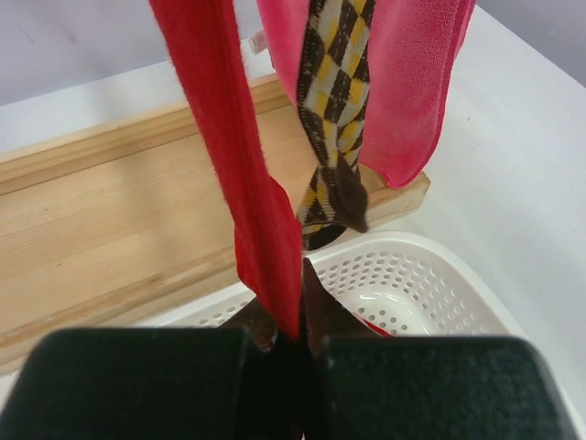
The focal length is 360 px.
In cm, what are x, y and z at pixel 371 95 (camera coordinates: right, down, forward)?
(6.3, -10.8, 30.7)

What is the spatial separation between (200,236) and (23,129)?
1.078ft

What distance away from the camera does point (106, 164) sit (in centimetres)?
45.6

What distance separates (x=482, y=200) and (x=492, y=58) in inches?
11.33

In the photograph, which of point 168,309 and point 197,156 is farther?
point 197,156

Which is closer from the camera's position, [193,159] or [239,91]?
[239,91]

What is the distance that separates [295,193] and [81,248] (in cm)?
24.7

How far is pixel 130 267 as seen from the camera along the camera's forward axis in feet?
1.26

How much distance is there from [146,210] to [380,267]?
27.5 cm

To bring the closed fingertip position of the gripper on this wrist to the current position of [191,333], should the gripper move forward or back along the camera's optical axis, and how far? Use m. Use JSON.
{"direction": "back", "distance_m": 0.114}

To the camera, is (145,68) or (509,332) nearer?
(509,332)

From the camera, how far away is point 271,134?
479 millimetres

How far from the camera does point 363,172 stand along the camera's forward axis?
1.415 feet

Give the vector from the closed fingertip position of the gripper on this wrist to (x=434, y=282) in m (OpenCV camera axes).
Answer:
(0.121, 0.035, 0.164)

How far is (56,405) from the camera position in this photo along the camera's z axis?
3.1 cm

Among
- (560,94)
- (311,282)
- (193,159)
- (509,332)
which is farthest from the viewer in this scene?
(560,94)

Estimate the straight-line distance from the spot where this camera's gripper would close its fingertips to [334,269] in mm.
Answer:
169

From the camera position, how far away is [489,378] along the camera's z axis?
0.103 ft

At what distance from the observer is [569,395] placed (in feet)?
1.04

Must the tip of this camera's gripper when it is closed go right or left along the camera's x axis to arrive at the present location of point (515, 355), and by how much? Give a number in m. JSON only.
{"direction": "right", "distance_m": 0.022}

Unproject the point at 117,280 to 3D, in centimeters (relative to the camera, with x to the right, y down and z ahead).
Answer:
(-19.0, 6.2, 37.6)

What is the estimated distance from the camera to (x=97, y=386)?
3.1 cm

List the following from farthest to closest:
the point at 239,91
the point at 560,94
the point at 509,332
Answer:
1. the point at 560,94
2. the point at 509,332
3. the point at 239,91

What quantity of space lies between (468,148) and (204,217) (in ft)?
1.14

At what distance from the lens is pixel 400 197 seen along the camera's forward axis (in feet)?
1.23

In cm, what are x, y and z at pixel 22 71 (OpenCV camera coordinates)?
(-40.3, -22.0, 51.8)

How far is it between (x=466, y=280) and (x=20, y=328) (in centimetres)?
37.6
